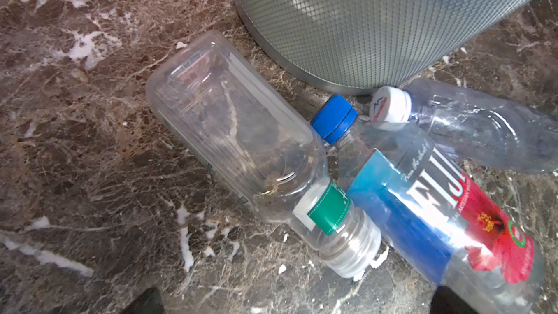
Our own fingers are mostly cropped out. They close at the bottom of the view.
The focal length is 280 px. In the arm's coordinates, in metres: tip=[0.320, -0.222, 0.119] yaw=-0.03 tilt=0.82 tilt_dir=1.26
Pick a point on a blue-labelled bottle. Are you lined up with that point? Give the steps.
Blue-labelled bottle: pixel (446, 228)
Spot straight below the gripper: (248, 271)
Gap right in the image ~ 0.110 m
Gap up in the image ~ 0.024 m
Image right, in the arm's axes = (cos(yaw), sin(yaw)) = (cos(-0.03), sin(-0.03)) = (1.000, -0.030)
Image up, in the arm's axes = (-sin(yaw), cos(yaw)) = (0.030, 1.000)
Move = gap right * image right + gap up * image up = 0.110 * (1.000, -0.030) + 0.024 * (0.030, 1.000) = (0.111, 0.021) m
Target = tip + move = (0.320, -0.222) + (0.111, 0.021) = (0.431, -0.201) m
Distance to move = sqrt(0.111**2 + 0.021**2) = 0.113 m
Lined up (within 0.02 m)? 0.113 >= 0.02, so no
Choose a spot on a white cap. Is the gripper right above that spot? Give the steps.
White cap: pixel (391, 103)
Spot straight below the gripper: (248, 271)
Gap right in the image ~ 0.095 m
Gap up in the image ~ 0.109 m
Image right, in the arm's axes = (cos(yaw), sin(yaw)) = (cos(-0.03), sin(-0.03)) = (1.000, -0.030)
Image up, in the arm's axes = (-sin(yaw), cos(yaw)) = (0.030, 1.000)
Move = gap right * image right + gap up * image up = 0.095 * (1.000, -0.030) + 0.109 * (0.030, 1.000) = (0.098, 0.106) m
Target = tip + move = (0.320, -0.222) + (0.098, 0.106) = (0.418, -0.116) m
Distance to move = sqrt(0.098**2 + 0.106**2) = 0.144 m
Lined up (within 0.02 m)? 0.144 >= 0.02, so no
